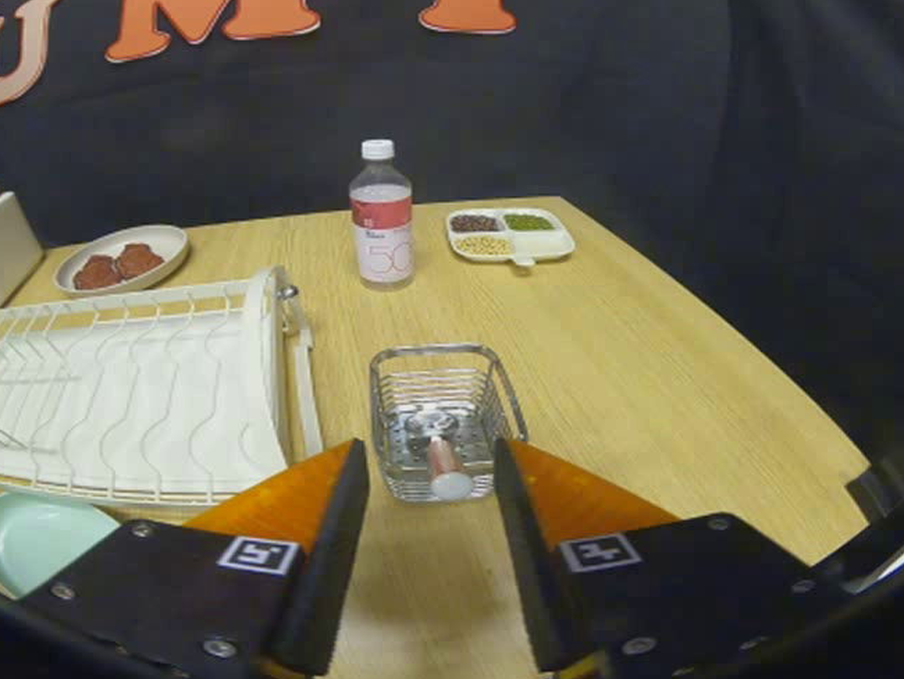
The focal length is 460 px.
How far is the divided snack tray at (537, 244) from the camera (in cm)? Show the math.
True size: about 15.8 cm
Opposite edges: (448, 235), (570, 235)
Size in the image = 570 - 448 = 122 px
Depth = focal length * true size / size in the image = 460 * 15.8 / 122 = 59.6 cm
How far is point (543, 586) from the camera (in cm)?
6.5
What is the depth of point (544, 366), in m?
0.388
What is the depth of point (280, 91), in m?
0.572
